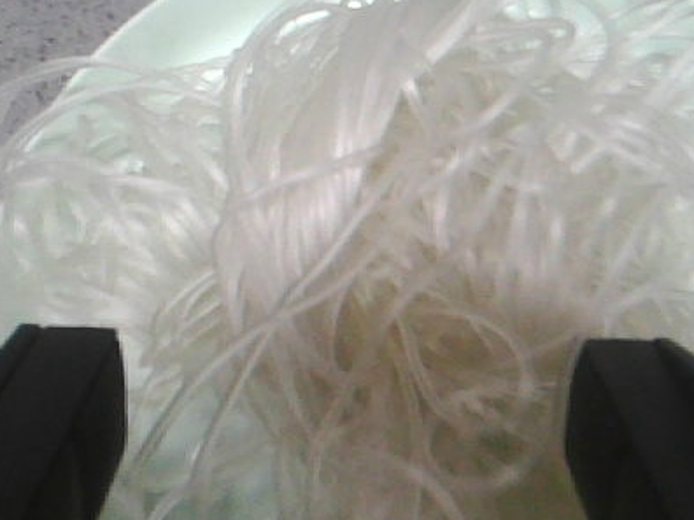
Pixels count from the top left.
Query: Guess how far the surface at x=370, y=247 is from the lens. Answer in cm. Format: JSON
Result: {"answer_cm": 13.8}
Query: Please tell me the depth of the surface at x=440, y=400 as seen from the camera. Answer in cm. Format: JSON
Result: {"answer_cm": 13.3}
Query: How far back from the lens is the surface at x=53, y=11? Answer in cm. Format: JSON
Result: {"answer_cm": 22.5}
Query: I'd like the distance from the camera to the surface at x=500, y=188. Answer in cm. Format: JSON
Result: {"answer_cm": 13.7}
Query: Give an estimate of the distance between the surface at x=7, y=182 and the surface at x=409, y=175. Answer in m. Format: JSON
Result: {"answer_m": 0.094}
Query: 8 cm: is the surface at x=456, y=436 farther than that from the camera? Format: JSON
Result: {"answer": true}
